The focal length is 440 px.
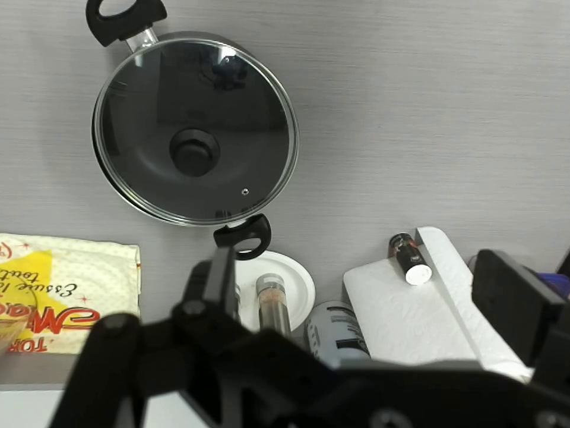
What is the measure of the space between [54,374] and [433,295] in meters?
0.67

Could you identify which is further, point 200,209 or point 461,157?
point 461,157

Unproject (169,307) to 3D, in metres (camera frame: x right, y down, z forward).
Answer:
(-0.212, 0.172, 0.794)

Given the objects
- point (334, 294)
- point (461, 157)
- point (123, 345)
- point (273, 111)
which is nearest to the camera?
point (123, 345)

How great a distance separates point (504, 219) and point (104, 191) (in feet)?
2.20

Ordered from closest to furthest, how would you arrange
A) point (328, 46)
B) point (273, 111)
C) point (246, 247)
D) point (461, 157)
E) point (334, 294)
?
point (273, 111) < point (328, 46) < point (246, 247) < point (461, 157) < point (334, 294)

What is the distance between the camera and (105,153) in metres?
0.53

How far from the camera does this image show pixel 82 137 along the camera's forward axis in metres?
0.61

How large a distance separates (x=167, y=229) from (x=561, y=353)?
2.166 ft

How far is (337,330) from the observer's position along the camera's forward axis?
0.76 m

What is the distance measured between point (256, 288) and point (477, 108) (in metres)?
0.46

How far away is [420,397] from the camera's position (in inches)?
3.50

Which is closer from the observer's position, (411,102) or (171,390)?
(171,390)

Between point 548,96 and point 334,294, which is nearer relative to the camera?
point 548,96

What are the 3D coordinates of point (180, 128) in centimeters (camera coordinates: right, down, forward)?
(-12.8, -10.5, 53.1)

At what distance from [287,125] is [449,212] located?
0.38m

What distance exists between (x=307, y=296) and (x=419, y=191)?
271 millimetres

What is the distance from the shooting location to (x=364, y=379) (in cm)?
9.2

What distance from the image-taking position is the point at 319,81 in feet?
2.01

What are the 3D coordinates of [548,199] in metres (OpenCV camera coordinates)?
(0.453, -0.025, 0.764)

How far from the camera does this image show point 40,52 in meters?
0.54

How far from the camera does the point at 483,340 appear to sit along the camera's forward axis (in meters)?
0.58

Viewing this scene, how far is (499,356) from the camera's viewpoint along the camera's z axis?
55.3cm
